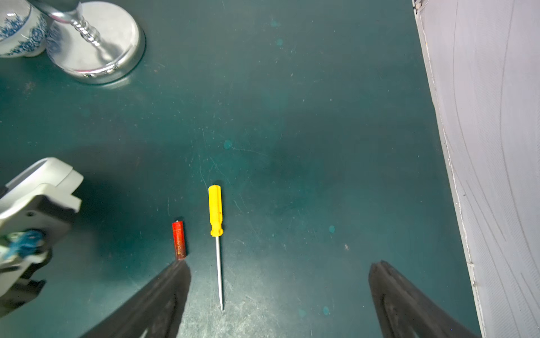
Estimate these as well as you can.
### How much do the fingers need to go left or right to get in line with the red battery seen at (179, 224)? Tell me briefly.
Roughly 14.3cm to the left for the red battery seen at (179, 224).

### How far should the end effector advance along its axis to be level with the red battery seen at (179, 224)? Tell me briefly.
15.2cm in the pointing direction.

